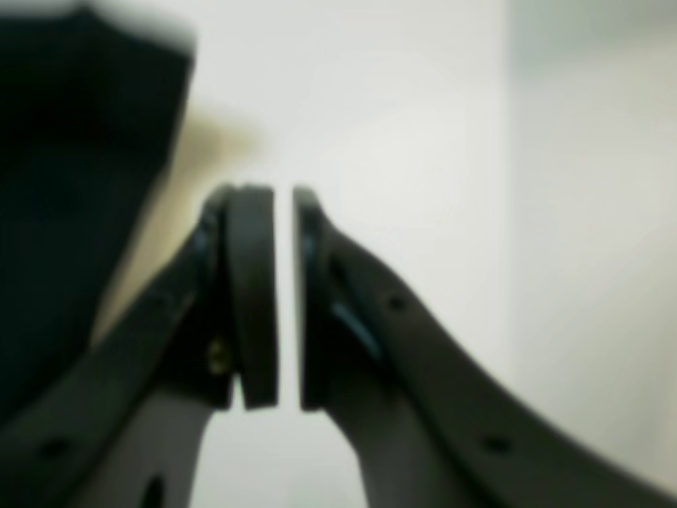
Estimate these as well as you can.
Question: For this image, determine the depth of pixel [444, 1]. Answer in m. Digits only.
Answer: 0.267

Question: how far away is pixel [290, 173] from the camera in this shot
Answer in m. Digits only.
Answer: 0.221

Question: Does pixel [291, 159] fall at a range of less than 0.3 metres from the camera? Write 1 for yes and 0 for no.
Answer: 1

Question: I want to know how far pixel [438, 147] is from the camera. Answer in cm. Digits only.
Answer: 24.2

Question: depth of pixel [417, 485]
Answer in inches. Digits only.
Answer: 2.6

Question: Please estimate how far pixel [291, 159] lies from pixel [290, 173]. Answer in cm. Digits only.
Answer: 0.6

